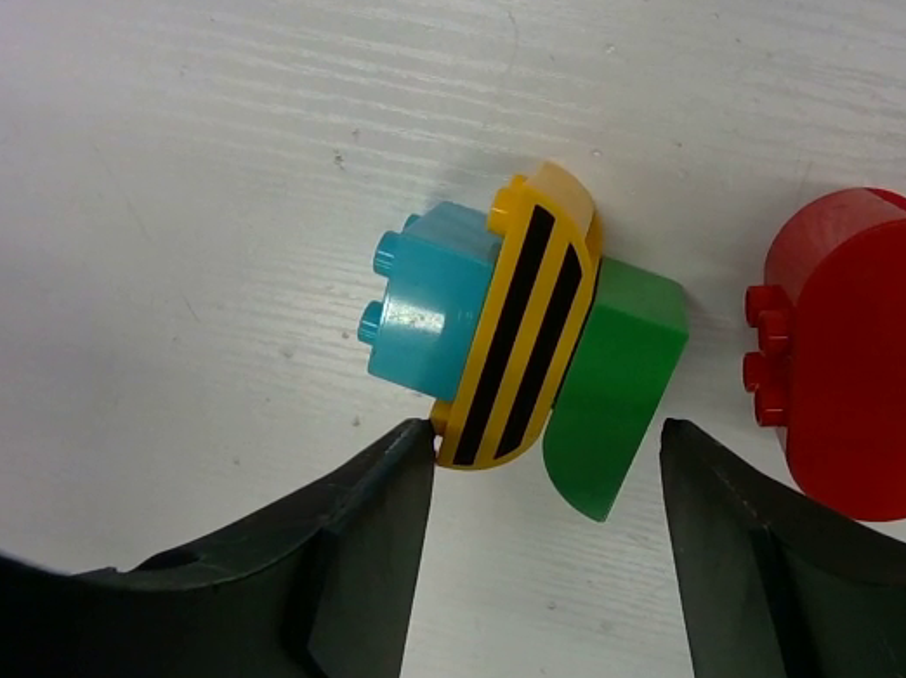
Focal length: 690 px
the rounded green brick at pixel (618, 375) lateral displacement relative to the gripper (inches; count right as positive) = 0.6
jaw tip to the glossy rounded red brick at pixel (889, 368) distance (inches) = 2.7
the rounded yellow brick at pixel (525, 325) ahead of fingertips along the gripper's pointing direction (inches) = 0.2
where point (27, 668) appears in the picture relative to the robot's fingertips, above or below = below
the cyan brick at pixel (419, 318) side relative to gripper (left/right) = left
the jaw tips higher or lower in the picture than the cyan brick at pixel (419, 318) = lower
